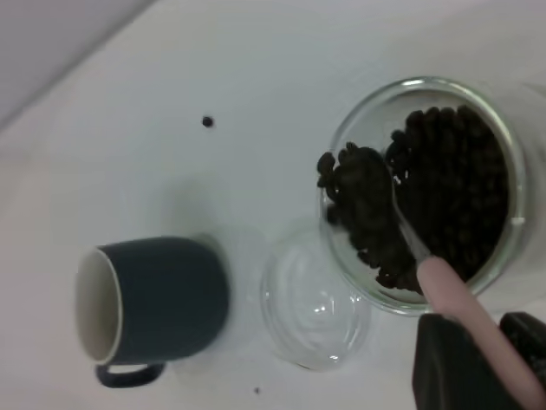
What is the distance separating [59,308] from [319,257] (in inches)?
16.66

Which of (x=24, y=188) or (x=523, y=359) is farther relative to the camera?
(x=24, y=188)

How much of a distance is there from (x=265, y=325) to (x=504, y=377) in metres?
0.261

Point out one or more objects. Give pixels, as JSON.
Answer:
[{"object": "pink-handled metal spoon", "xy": [428, 264]}]

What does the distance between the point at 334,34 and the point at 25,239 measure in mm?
559

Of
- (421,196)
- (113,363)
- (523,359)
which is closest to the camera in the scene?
(523,359)

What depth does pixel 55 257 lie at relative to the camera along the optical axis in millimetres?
637

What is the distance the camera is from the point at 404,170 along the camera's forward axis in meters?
0.213

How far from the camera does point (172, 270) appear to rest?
364mm

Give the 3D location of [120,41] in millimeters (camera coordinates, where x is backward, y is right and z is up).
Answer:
(-527, -151, 163)

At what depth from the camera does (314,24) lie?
1.109ft

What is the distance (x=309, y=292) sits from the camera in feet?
1.095

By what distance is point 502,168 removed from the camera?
18.9cm

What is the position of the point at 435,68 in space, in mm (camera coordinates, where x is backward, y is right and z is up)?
(-276, 84, 71)

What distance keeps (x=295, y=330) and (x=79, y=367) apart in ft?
1.149

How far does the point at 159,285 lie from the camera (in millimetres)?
351

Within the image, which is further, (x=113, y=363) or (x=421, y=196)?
(x=113, y=363)

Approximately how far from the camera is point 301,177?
342 millimetres
